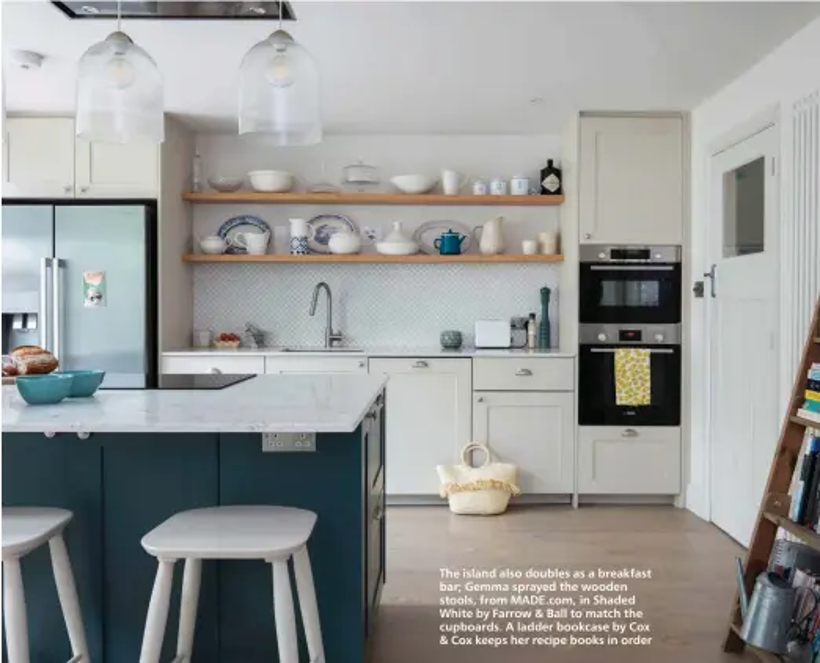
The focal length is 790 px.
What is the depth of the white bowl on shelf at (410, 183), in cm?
477.3
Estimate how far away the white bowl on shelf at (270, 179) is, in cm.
477.0
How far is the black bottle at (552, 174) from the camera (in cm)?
480.5
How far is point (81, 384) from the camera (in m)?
2.332
